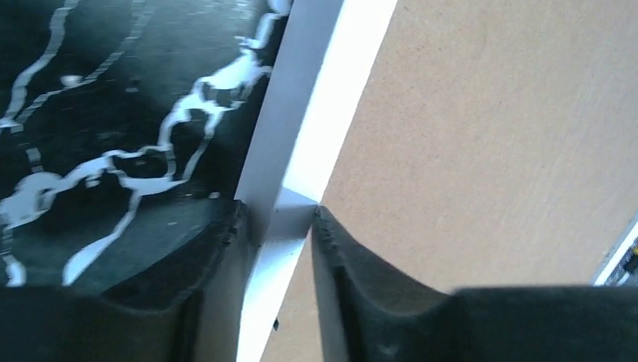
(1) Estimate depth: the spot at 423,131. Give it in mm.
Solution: 166 millimeters
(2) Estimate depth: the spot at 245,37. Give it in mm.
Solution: 130 millimeters
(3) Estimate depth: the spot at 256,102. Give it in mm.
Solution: 143 millimeters
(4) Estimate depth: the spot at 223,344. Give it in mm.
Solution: 92 millimeters
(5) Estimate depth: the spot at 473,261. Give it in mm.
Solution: 235 millimeters
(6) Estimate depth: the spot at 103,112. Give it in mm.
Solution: 118 millimeters
